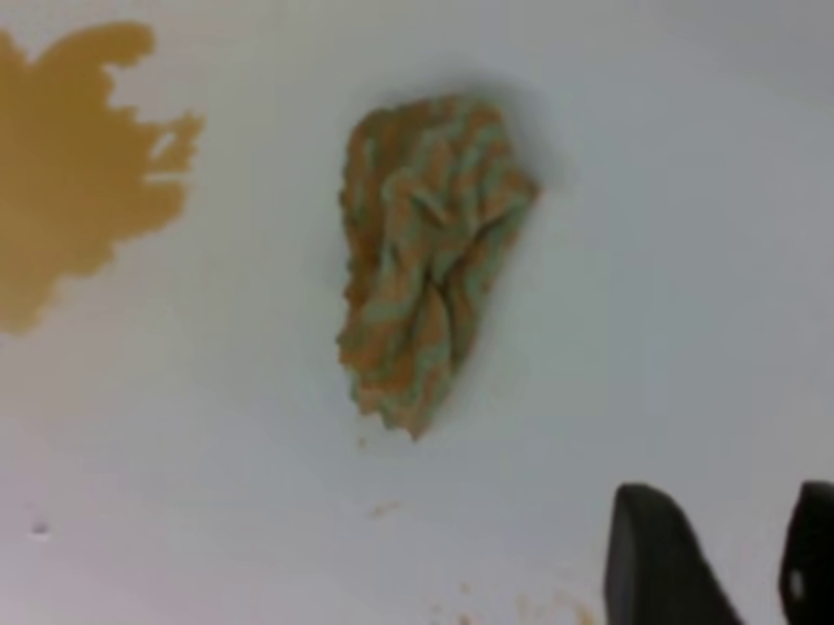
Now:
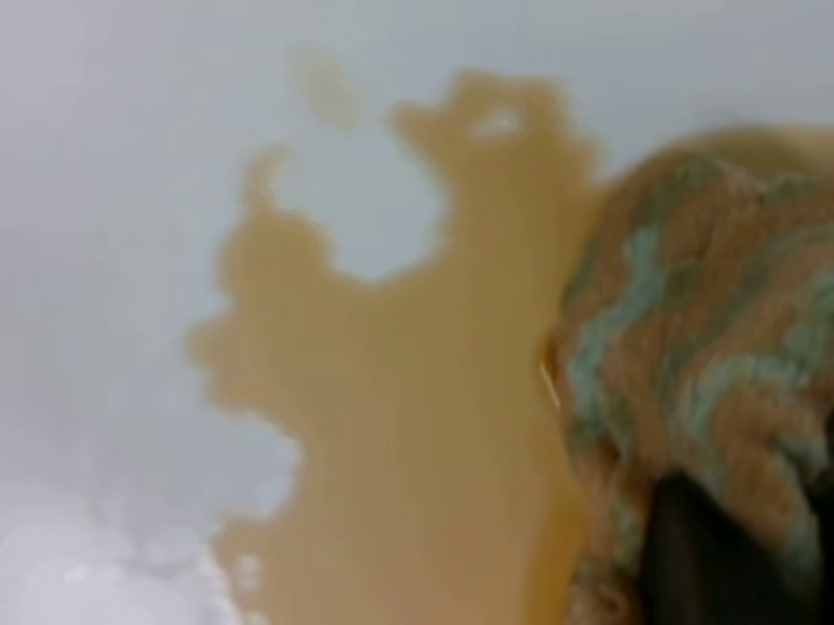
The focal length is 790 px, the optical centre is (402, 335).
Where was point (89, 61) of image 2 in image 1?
out of view
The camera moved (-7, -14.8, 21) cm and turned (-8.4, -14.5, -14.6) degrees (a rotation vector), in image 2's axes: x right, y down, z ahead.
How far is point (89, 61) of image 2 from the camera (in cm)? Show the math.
Match in image 1: out of view, so can't triangulate
Estimated depth ≈ 14.1 cm
